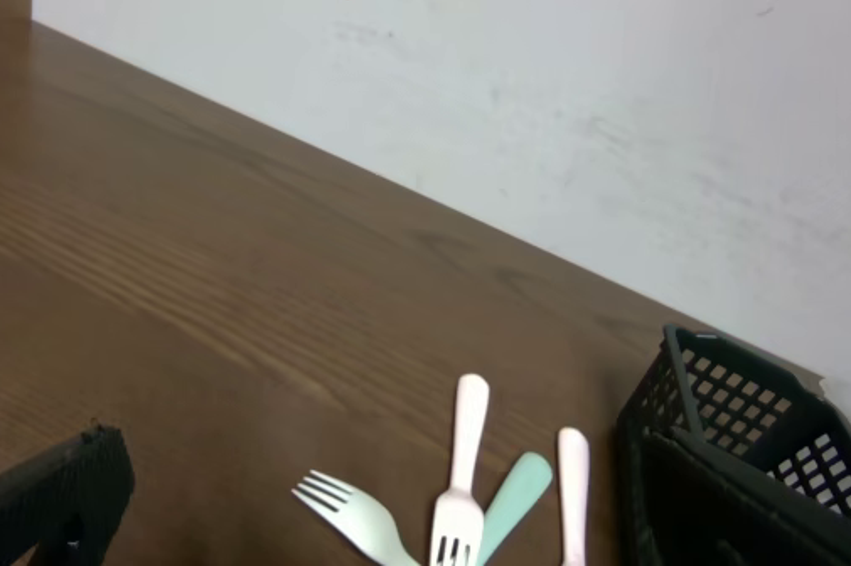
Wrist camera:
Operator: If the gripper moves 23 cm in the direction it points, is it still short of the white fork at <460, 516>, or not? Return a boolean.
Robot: False
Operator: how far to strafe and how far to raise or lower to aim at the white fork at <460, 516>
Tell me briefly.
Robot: Roughly 4.5 cm to the right and 18.5 cm down.
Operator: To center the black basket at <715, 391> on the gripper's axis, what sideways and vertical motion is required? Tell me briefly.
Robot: Shift 23.3 cm to the right and 17.5 cm down.
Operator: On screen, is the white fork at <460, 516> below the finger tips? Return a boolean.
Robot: True.
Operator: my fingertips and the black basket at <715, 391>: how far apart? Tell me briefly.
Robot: The black basket at <715, 391> is 37.2 cm away.
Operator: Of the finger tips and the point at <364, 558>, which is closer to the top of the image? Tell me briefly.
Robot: The finger tips are nearer the top of the image than the point at <364, 558>.
